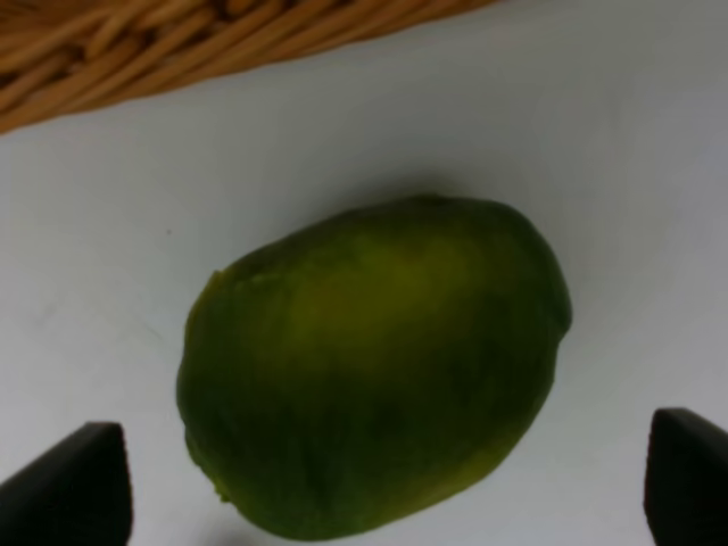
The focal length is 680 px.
Prompt: The spot at 499,352 and the spot at 80,133: which is further from the camera?
Response: the spot at 80,133

Prompt: Depth of the spot at 631,133 from the viewer?
Response: roughly 6.5 inches

Prompt: Does the spot at 341,32 or the spot at 314,464 sit farther from the camera?
Response: the spot at 341,32

Prompt: How far do you reckon the spot at 631,133 is from the spot at 341,32?
Response: roughly 2.9 inches

Prompt: Let me check the distance from the spot at 225,174 to the spot at 548,142.
Response: roughly 3.2 inches

Prompt: The spot at 225,174 — depth?
Response: roughly 6.8 inches

Prompt: Checking: how far is the spot at 548,142 from my camera right now?
Response: roughly 6.6 inches

